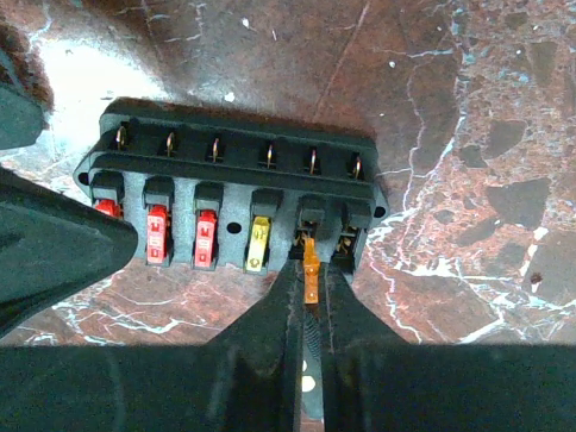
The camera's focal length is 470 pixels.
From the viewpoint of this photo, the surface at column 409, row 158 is 17.0 cm away.
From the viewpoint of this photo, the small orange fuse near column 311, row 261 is 14.2 cm away.
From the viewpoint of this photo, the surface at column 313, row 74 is 15.2 cm away.
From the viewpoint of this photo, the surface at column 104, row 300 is 21.0 cm away.
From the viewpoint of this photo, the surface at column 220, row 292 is 20.8 cm away.
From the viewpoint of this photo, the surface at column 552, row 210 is 18.4 cm away.
